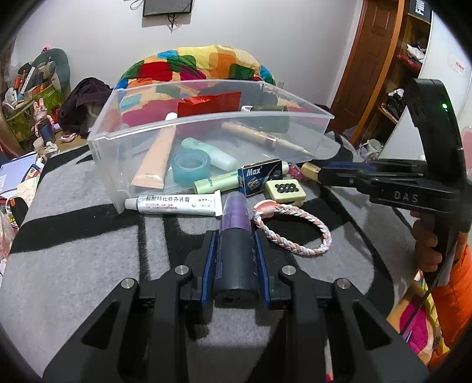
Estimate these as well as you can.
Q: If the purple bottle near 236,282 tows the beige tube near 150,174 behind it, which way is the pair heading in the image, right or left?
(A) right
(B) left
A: (A) right
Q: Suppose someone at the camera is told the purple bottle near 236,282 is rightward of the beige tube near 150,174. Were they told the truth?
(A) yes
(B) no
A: (A) yes
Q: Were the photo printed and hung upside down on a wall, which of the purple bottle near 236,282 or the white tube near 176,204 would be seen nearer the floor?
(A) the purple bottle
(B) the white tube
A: (B) the white tube
